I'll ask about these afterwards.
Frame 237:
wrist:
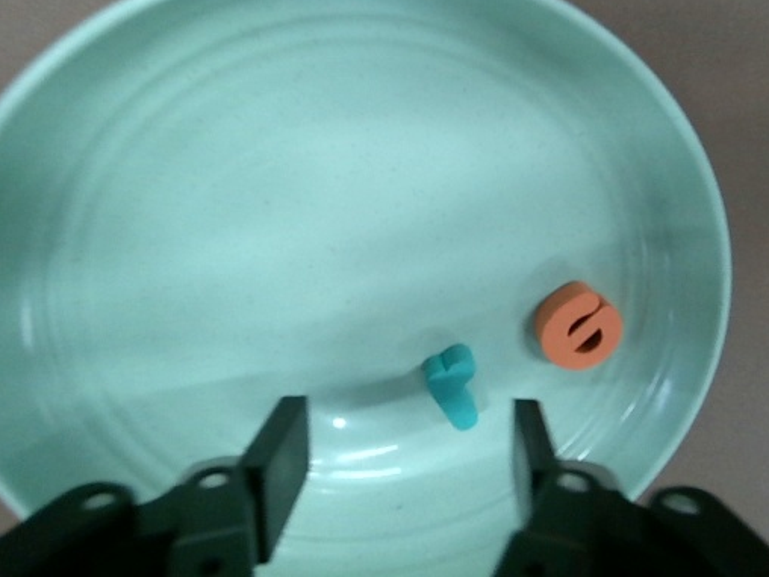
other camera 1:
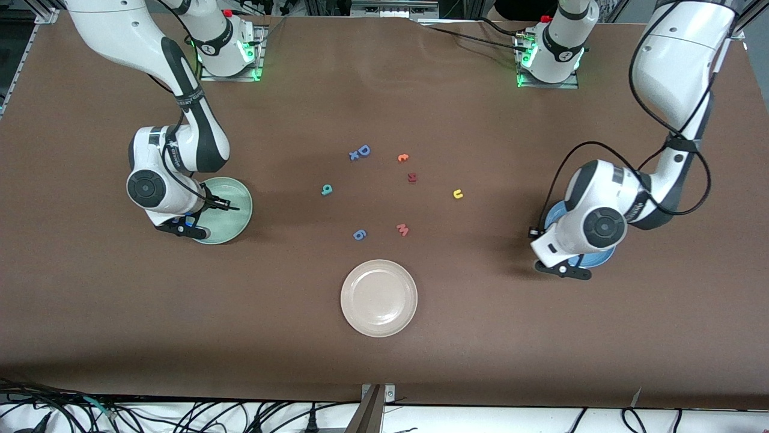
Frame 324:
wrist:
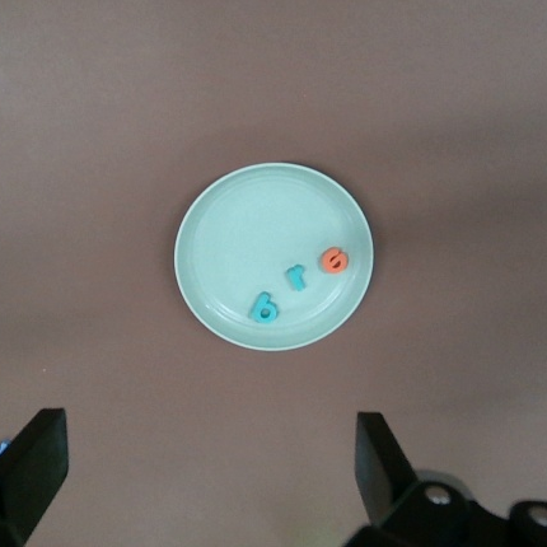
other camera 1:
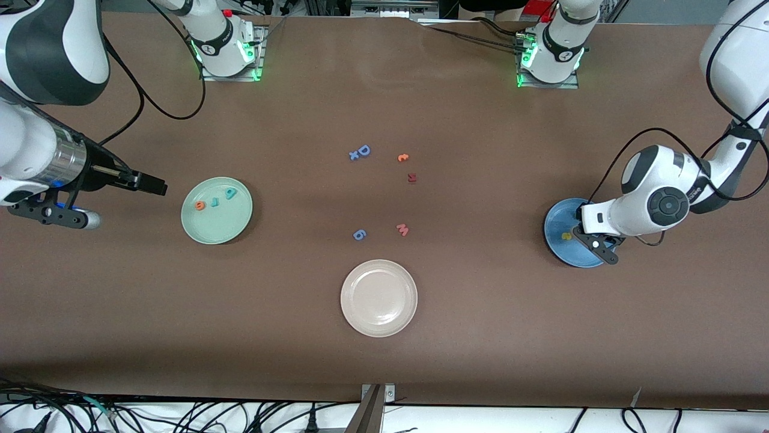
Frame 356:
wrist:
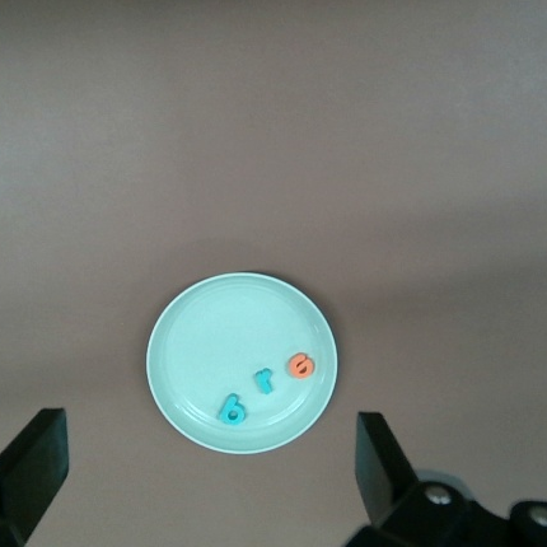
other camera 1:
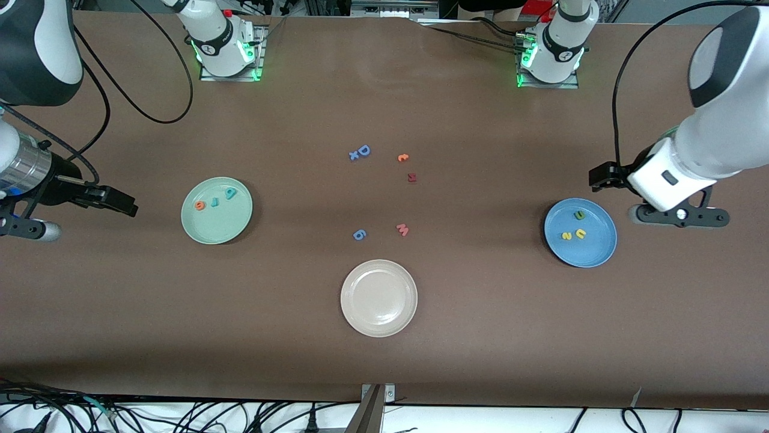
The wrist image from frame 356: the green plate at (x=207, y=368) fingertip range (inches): 14.9
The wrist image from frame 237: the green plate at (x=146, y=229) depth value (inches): 5.9
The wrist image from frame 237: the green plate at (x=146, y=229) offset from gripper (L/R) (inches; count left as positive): 2.7
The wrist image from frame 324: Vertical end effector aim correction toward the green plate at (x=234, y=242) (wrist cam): up
